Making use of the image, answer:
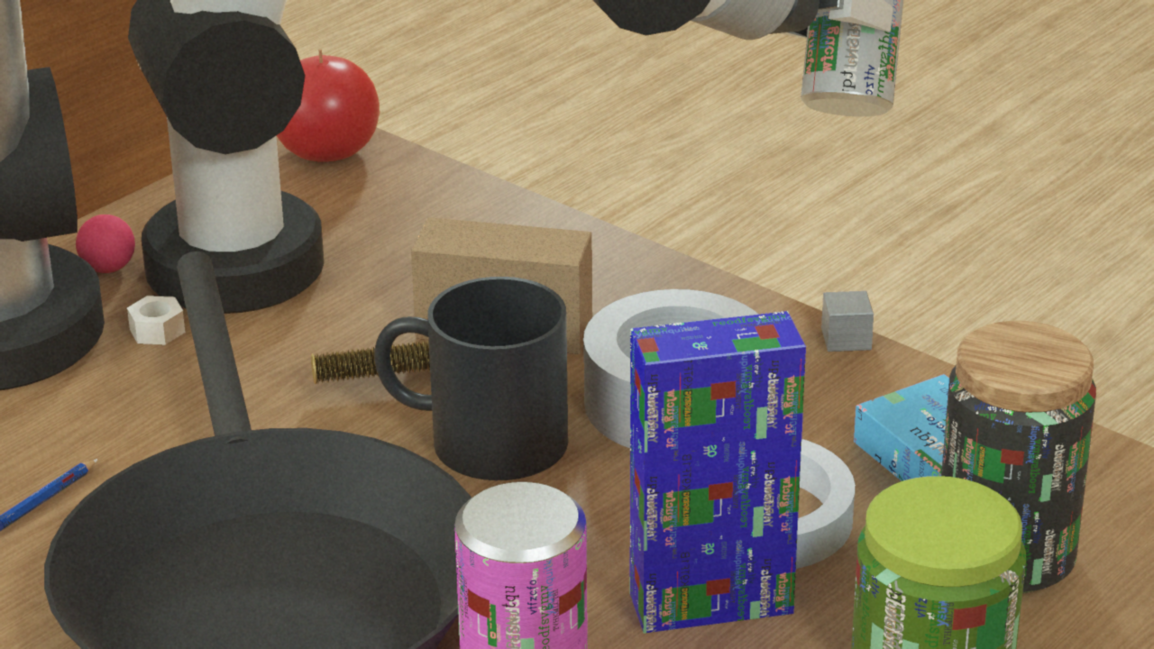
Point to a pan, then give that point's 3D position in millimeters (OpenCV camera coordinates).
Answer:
(258, 532), at (-184, 120, 1447)

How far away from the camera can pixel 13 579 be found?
55.81 inches

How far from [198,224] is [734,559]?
0.489m

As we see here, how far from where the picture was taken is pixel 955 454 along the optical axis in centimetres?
136.9

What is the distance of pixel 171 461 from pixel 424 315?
236 mm

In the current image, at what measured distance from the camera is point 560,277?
158.4 centimetres

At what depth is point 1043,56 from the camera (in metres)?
3.653

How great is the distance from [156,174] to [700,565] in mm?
879

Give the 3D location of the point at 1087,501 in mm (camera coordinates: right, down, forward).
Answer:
(300, 104, 1471)

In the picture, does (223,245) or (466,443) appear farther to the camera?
(223,245)

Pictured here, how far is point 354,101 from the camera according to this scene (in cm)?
180.1

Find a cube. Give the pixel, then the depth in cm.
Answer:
[847,321], 160.1 cm

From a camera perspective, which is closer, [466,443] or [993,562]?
[993,562]

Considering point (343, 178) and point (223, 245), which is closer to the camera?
point (223, 245)

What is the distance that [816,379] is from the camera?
1.586 metres

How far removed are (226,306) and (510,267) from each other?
0.661ft

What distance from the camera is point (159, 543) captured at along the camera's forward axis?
143.5cm

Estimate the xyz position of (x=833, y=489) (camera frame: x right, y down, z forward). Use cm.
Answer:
(14.8, 9.5, 144.3)

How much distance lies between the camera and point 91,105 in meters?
2.001
